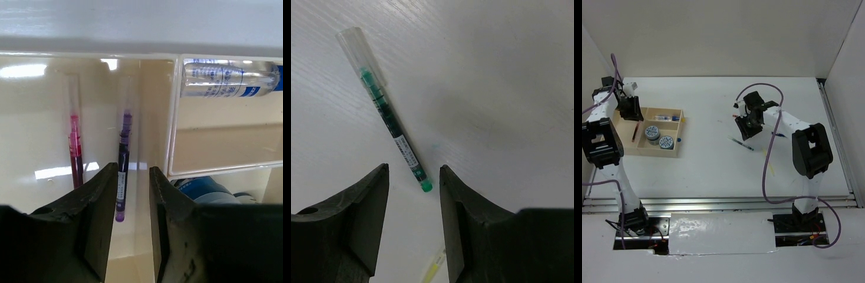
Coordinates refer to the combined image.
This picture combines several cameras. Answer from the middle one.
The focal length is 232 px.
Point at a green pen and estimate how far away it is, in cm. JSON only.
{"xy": [388, 112], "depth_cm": 17.5}
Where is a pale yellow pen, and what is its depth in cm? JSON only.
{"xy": [432, 272], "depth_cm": 26.5}
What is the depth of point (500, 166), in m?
0.193
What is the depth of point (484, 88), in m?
0.165
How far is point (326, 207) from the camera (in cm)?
7.9
